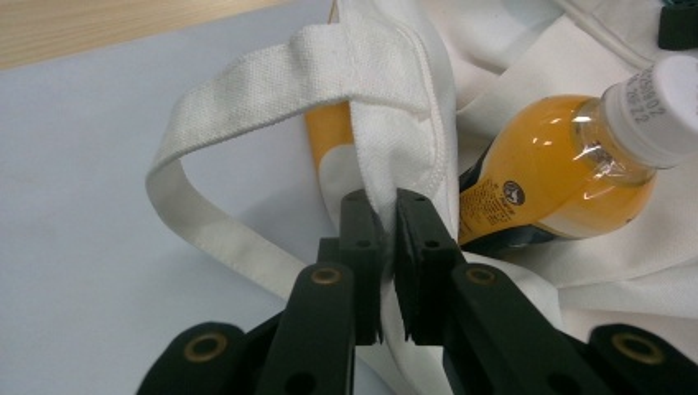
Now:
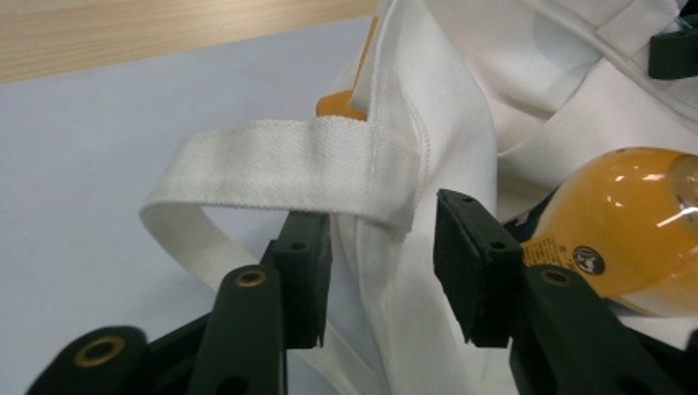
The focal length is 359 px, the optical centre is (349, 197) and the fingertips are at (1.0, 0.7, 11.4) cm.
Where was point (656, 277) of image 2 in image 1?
[562, 201]
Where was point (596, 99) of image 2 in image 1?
[548, 53]
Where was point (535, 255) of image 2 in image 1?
[480, 195]
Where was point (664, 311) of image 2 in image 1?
[576, 233]
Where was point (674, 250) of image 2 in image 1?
[575, 179]
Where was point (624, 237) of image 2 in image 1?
[538, 171]
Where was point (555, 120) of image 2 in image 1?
[507, 76]
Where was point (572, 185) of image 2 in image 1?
[504, 132]
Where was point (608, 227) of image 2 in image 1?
[526, 164]
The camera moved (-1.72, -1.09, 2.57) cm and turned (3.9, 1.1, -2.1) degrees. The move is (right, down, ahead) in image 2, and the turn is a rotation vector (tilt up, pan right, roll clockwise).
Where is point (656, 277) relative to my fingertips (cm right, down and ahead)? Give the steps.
Match in image 1: (562, 201)
Lens distortion: small
Without the rotation = (562, 201) rotated by (-3.9, -1.1, 2.1) degrees = (553, 233)
Disparity in x = 553 - 656 = -103 px
Pixels from centre = 553 - 349 = 204 px
Depth = (focal length * move right - pixels from centre * move ahead) / disparity = (359 * (-1.72) - 204 * 2.57) / (-103) = (-617.48 - 524.28) / (-103) = -1141.76 / (-103) = 11.1 cm
Right of the camera = (x - centre x) * depth / focal length = (656 - 349) * 11.1 / 359 = 9.5 cm
Down from the camera = (y - centre y) * depth / focal length = (277 - 197) * 11.1 / 359 = 2.5 cm
From the fingertips = (right, down, depth) - fingertips = (9.5, 2.5, 11.1) - (1.0, 0.7, 11.4) = (8.5, 1.8, -0.3) cm
Would closing now pinch that exact spot? no
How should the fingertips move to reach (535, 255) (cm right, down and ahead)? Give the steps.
Match in image 1: (480, 195)
Lens distortion: small
Without the rotation = (480, 195) rotated by (-3.9, -1.1, 2.1) degrees = (472, 224)
Disparity in x = 472 - 535 = -63 px
Pixels from centre = 472 - 349 = 123 px
Depth = (focal length * move right - pixels from centre * move ahead) / disparity = (359 * (-1.72) - 123 * 2.57) / (-63) = (-617.48 - 316.11) / (-63) = -933.59 / (-63) = 14.8 cm
Right of the camera = (x - centre x) * depth / focal length = (535 - 349) * 14.8 / 359 = 7.7 cm
Down from the camera = (y - centre y) * depth / focal length = (255 - 197) * 14.8 / 359 = 2.4 cm
From the fingertips = (right, down, depth) - fingertips = (7.7, 2.4, 14.8) - (1.0, 0.7, 11.4) = (6.7, 1.7, 3.4) cm
Would closing now pinch that exact spot? no
